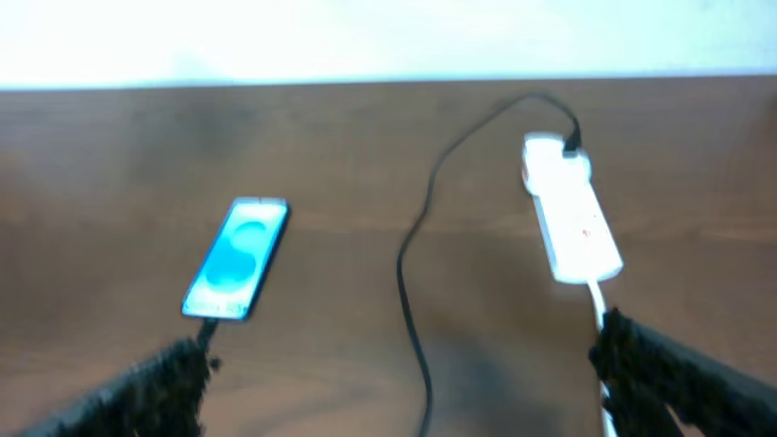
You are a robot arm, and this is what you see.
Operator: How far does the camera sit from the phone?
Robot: Around 42 cm.
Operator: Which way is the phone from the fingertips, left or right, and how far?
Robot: 17 cm to the left.
